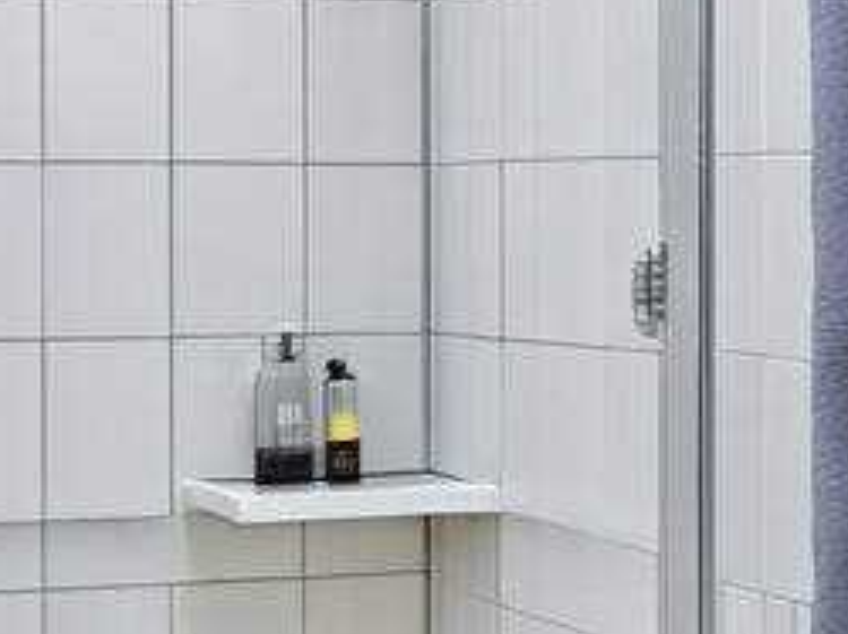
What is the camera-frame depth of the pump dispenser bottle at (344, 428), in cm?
176.2
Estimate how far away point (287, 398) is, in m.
1.75
